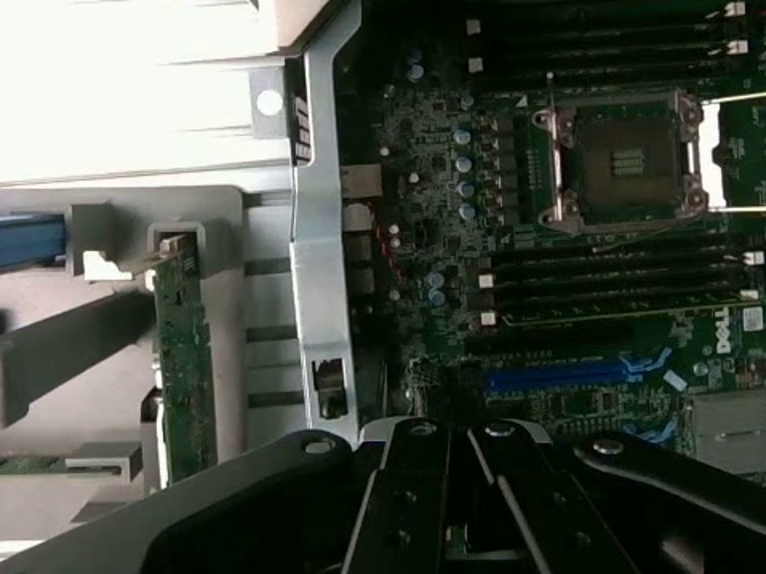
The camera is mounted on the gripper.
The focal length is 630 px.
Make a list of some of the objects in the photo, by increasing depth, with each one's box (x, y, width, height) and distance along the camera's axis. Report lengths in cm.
- blue plastic part: [622, 417, 56, 27], 34.9 cm
- blue plastic part: [485, 347, 187, 48], 35.2 cm

